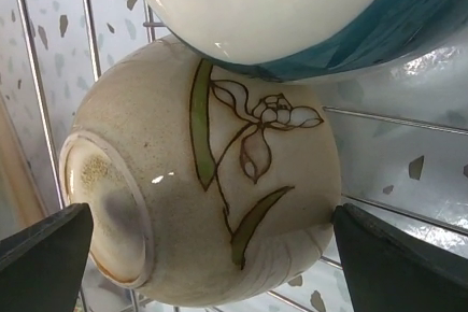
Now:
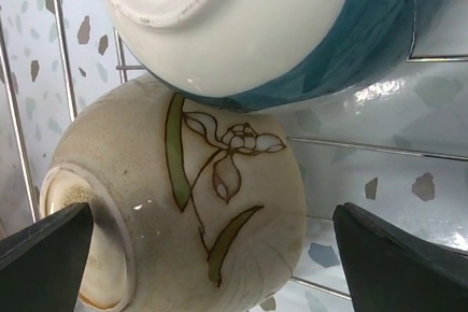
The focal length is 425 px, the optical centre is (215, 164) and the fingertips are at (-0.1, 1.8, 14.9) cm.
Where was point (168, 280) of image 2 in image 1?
[189, 260]
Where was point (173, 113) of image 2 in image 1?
[200, 80]
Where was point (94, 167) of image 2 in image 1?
[112, 137]
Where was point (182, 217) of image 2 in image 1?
[205, 197]
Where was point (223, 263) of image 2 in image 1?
[247, 245]
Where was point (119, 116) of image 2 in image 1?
[142, 81]
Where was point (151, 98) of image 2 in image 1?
[179, 60]
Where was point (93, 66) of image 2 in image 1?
[121, 21]
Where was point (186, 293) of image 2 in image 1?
[208, 273]
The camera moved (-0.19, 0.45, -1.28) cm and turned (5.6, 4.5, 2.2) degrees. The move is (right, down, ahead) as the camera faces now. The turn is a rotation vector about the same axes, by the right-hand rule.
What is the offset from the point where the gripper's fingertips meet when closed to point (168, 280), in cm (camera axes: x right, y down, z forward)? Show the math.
Match in image 1: (189, 260)
Lens distortion: small
Without the rotation = (189, 260) rotated by (-5.6, -4.5, -2.2) degrees = (159, 307)
Shift in y = 307 - 280 = 27 px
Pixels from centre = 307 - 164 = 143 px
Depth = (focal length * move down - pixels from centre * move ahead) / shift = (425 * 0.45 - 143 * (-1.28)) / 27 = (191.25 - (-183.04)) / 27 = 374.29 / 27 = 13.9 cm
Right of the camera = (x - centre x) * depth / focal length = (168 - 215) * 13.9 / 425 = -1.5 cm
Down from the camera = (y - centre y) * depth / focal length = (280 - 164) * 13.9 / 425 = 3.8 cm
From the fingertips = (right, down, depth) - fingertips = (-1.5, 3.8, 13.9) - (-0.1, 1.8, 14.9) = (-1.4, 2.0, -1.0) cm
Would closing now pinch that exact spot? yes
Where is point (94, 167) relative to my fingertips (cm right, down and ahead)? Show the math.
Match in image 1: (112, 137)
Lens distortion: small
Without the rotation = (112, 137) rotated by (-5.6, -4.5, -2.2) degrees = (76, 183)
Shift in x = 76 - 94 = -18 px
Pixels from centre = 76 - 215 = -139 px
Depth = (focal length * move right - pixels from centre * move ahead) / shift = (425 * (-0.19) - (-139) * (-1.28)) / (-18) = (-80.75 - 177.92) / (-18) = -258.67 / (-18) = 14.4 cm
Right of the camera = (x - centre x) * depth / focal length = (94 - 215) * 14.4 / 425 = -4.1 cm
Down from the camera = (y - centre y) * depth / focal length = (167 - 164) * 14.4 / 425 = 0.1 cm
From the fingertips = (right, down, depth) - fingertips = (-4.1, 0.1, 14.4) - (-0.1, 1.8, 14.9) = (-4.0, -1.7, -0.5) cm
Would closing now pinch that exact spot? maybe
